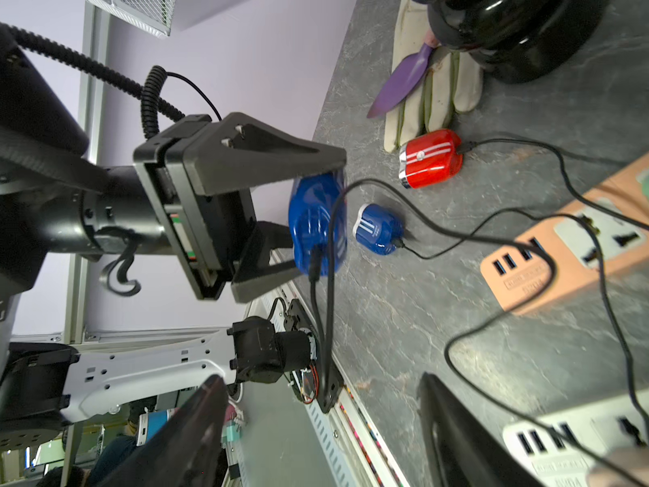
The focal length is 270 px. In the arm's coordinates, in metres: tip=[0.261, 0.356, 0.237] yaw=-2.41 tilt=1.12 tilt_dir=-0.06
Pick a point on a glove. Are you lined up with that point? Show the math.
Glove: at (433, 97)
Spot straight below the gripper: (553, 346)
Error right in the picture ≈ -0.073 m
Error up in the picture ≈ 0.259 m
Picture right, in the arm's axes = (cos(yaw), sin(yaw)) = (cos(-2.41), sin(-2.41)) = (-0.744, -0.668)
Picture up, in the arm's axes = (-sin(yaw), cos(yaw)) = (0.668, -0.744)
Move = error right × picture right + error up × picture up = -0.073 × (-0.744, -0.668) + 0.259 × (0.668, -0.744) = (0.227, -0.144) m
Goal = tip + move = (0.261, 0.356) + (0.227, -0.144) = (0.488, 0.212) m
Distance to move = √(0.227² + (-0.144)²) = 0.269 m
Lined up (within 0.02 m)? 0.269 ≥ 0.02, so no
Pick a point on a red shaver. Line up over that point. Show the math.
Red shaver: at (430, 164)
Spot straight below the gripper: (553, 346)
Error right in the picture ≈ -0.073 m
Error up in the picture ≈ 0.170 m
Picture right, in the arm's axes = (cos(yaw), sin(yaw)) = (cos(-2.41), sin(-2.41)) = (-0.744, -0.668)
Picture up, in the arm's axes = (-sin(yaw), cos(yaw)) = (0.668, -0.744)
Move = error right × picture right + error up × picture up = -0.073 × (-0.744, -0.668) + 0.170 × (0.668, -0.744) = (0.168, -0.078) m
Goal = tip + move = (0.261, 0.356) + (0.168, -0.078) = (0.429, 0.278) m
Distance to move = √(0.168² + (-0.078)²) = 0.185 m
Lined up before moving (within 0.02 m)? 0.185 ≥ 0.02, so no
